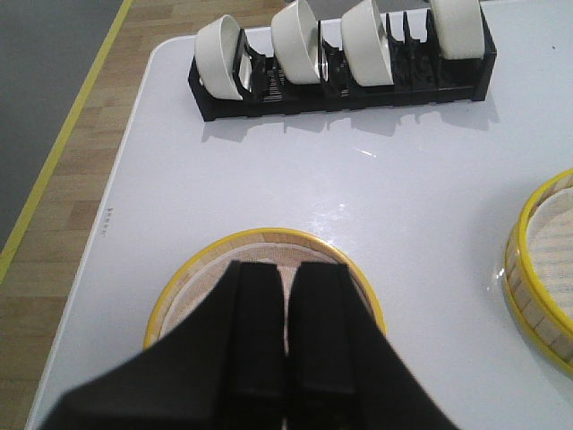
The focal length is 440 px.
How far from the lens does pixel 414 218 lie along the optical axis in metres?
0.517

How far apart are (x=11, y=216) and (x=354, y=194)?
160.2cm

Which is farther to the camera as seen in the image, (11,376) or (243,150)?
(11,376)

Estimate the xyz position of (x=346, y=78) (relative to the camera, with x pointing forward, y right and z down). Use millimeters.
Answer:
(635, 85, -168)

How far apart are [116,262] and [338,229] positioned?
275 millimetres

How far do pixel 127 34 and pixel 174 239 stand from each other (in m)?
2.203

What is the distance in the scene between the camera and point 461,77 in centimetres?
59.9

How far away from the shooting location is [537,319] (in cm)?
39.4

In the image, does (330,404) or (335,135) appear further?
(335,135)

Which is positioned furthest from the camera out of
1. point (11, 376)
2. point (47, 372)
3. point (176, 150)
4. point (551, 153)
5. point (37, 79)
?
point (37, 79)

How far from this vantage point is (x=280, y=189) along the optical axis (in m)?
0.573

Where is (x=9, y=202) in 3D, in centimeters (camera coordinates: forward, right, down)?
(167.9, -105.4, 2.6)

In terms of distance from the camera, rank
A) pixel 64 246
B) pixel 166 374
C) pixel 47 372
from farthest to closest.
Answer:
pixel 64 246 → pixel 47 372 → pixel 166 374

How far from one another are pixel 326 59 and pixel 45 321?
130.6 centimetres

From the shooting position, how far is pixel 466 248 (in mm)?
484

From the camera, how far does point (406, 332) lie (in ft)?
1.446

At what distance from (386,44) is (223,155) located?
11.19 inches

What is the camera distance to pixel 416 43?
0.663 m

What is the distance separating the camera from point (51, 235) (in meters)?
1.650

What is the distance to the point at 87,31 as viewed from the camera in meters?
2.260

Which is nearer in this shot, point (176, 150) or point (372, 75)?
point (372, 75)

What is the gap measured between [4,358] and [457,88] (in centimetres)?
152.2

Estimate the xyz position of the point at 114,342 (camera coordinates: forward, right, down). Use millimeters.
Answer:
(481, -188, 160)
